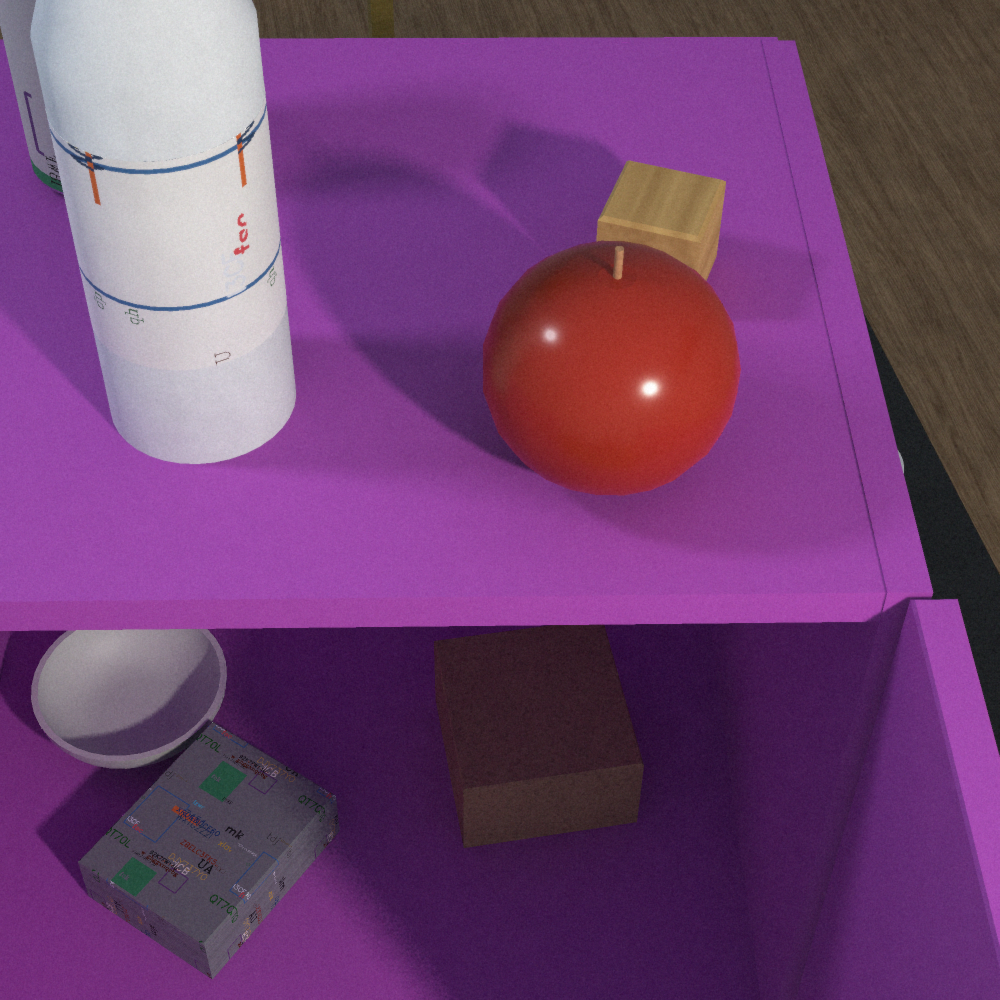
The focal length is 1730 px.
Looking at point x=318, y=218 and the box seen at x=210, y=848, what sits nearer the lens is point x=318, y=218.
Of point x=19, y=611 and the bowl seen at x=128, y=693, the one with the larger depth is the bowl seen at x=128, y=693.
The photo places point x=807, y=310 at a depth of 59.7 cm.
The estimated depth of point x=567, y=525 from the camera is 52.8 cm.
